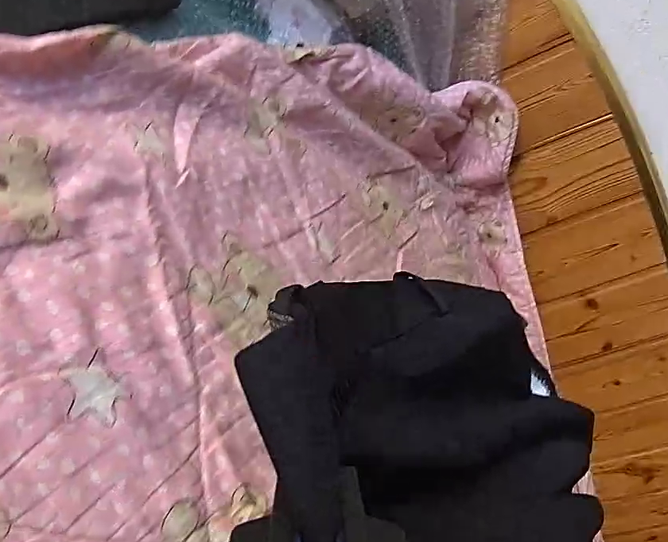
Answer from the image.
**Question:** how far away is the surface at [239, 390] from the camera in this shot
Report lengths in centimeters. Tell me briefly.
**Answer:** The surface at [239, 390] sits 21.5 centimeters from the camera.

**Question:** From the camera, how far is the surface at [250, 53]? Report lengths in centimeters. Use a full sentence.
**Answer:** Relative to the camera, the surface at [250, 53] sits at a depth of 29.6 centimeters.

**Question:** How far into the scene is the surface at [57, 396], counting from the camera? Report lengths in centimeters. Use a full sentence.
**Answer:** Relative to the camera, the surface at [57, 396] sits at a depth of 14.7 centimeters.

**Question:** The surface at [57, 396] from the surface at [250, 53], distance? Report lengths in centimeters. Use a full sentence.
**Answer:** The segment joining the surface at [57, 396] and the surface at [250, 53] has a length of 24.1 centimeters.

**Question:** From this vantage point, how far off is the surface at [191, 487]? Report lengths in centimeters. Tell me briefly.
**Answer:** The depth of the surface at [191, 487] is 17.5 centimeters.

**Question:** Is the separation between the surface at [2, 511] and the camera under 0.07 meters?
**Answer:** no

